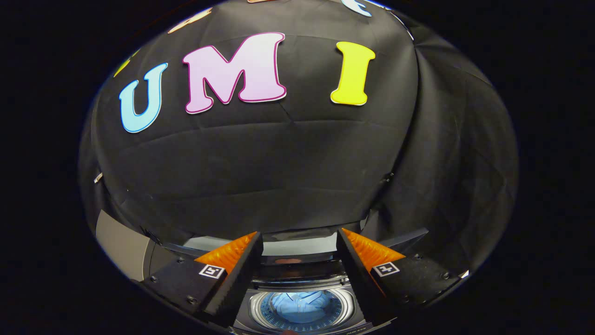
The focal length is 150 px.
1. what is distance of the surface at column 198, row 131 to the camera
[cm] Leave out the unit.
44.0
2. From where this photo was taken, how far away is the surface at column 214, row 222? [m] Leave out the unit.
0.719
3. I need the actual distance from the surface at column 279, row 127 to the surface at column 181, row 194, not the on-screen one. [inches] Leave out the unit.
23.3
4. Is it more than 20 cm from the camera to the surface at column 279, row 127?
yes
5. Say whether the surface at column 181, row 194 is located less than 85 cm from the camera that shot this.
yes
